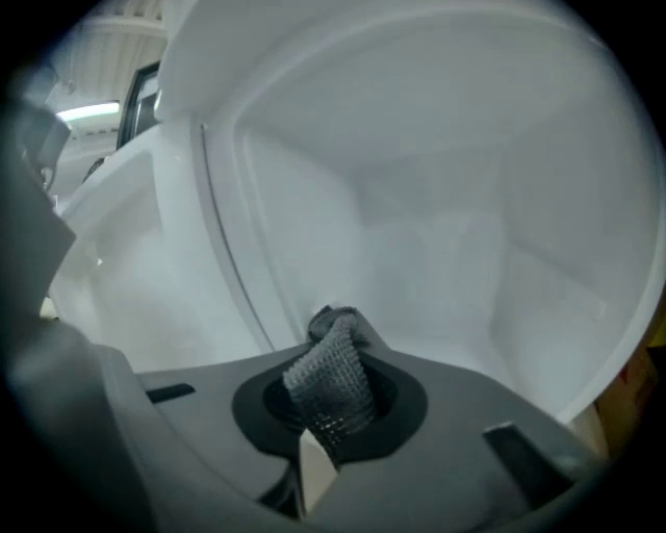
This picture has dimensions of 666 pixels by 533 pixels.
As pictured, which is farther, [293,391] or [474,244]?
[474,244]

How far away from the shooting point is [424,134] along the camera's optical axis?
14.0 cm

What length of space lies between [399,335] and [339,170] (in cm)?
26.2

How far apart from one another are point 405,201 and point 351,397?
0.200m

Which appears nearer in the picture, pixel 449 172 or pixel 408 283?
pixel 449 172

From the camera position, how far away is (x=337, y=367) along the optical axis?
7.1cm

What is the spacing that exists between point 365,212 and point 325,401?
0.201 meters

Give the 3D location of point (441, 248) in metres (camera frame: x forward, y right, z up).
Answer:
(0.174, 0.133, 0.020)

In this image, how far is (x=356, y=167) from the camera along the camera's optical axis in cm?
18.7

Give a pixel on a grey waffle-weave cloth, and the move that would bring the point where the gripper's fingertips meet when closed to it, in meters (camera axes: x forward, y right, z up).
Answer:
(331,374), offset (-0.038, 0.005, -0.001)

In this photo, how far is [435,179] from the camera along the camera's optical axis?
0.155 metres

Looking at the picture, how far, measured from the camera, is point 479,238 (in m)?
0.150

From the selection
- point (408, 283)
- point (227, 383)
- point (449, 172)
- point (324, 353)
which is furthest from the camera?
point (408, 283)

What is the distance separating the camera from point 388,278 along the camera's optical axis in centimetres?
21.5

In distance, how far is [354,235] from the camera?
0.211 metres

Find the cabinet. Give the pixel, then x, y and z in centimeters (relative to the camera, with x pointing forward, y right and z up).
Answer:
(446, 207), at (15.9, 13.4, 6.8)

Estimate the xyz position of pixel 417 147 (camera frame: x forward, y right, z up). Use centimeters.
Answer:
(15.0, 9.9, 14.0)

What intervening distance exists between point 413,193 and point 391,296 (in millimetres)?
143

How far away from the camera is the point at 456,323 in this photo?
189mm
